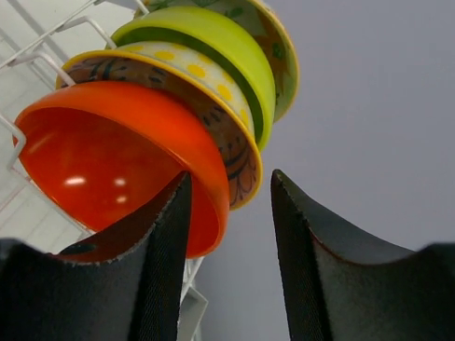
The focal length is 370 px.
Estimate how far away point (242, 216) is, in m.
0.548
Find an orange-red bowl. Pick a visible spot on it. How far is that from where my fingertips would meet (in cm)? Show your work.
Where the fingertips would meet: pixel (231, 167), depth ≈ 14.9 cm
Orange-red bowl: pixel (106, 164), depth ≈ 21.5 cm
Forward = object depth - fingertip depth = 21.5 - 14.9 = 6.6 cm
Right of the fingertips ≈ -7.4 cm
Down from the fingertips ≈ 0.6 cm
Total distance = sqrt(forward^2 + right^2 + down^2) = sqrt(6.6^2 + (-7.4)^2 + 0.6^2) = 9.9 cm
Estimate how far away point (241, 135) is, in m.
0.184
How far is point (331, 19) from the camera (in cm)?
47.8
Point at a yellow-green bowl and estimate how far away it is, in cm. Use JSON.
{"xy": [209, 44], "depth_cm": 18.5}
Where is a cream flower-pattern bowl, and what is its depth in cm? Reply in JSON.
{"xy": [209, 94], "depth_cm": 16.1}
